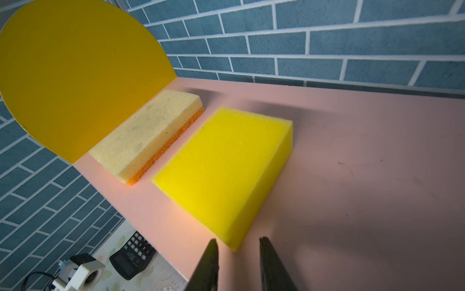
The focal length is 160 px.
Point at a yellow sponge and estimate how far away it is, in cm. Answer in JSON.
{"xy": [224, 161], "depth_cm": 11.2}
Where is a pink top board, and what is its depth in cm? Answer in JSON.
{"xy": [364, 176], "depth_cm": 11.1}
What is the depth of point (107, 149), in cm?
17.1
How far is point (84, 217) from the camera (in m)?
0.585
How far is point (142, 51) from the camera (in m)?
0.244
